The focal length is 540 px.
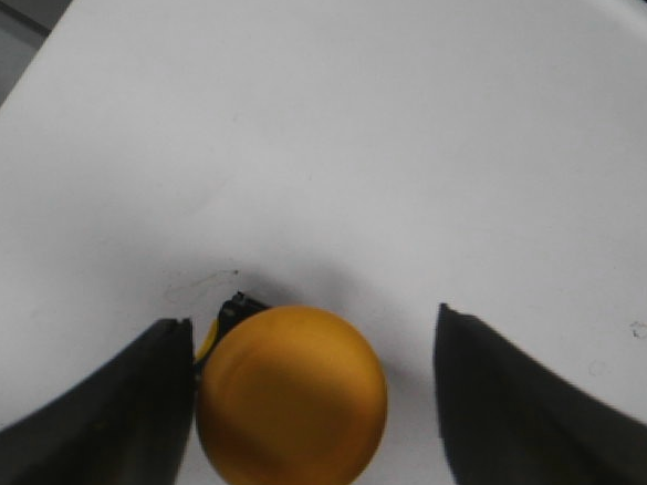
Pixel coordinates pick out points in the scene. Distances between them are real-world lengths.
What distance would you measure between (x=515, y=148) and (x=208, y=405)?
0.501 ft

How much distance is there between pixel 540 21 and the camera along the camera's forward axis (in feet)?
0.694

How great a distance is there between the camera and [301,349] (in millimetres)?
109

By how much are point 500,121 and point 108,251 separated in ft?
0.484

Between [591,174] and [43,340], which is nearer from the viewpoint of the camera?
[43,340]

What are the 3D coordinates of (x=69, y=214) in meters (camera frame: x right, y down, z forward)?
(-0.082, -0.009, 0.173)

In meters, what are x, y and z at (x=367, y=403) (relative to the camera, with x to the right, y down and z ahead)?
(0.009, 0.032, 0.111)

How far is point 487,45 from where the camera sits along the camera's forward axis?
0.677 feet

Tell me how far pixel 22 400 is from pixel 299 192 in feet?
0.356

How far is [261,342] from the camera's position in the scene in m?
0.108

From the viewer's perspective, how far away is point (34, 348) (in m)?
0.169

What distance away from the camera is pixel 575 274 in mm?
207

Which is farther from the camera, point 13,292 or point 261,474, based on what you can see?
point 13,292

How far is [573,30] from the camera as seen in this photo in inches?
8.43

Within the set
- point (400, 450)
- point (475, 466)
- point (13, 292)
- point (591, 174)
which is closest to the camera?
point (475, 466)

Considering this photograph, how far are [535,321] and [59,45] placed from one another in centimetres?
19.1

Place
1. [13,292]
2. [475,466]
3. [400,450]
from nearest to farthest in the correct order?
[475,466], [13,292], [400,450]

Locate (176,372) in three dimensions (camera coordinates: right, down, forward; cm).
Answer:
(-2.9, 2.5, 10.7)

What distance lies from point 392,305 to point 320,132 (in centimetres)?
6.6

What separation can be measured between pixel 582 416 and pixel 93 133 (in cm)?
16.0

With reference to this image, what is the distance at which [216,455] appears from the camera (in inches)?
4.17

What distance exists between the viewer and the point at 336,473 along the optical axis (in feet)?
0.355

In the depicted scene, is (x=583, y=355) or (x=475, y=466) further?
(x=583, y=355)
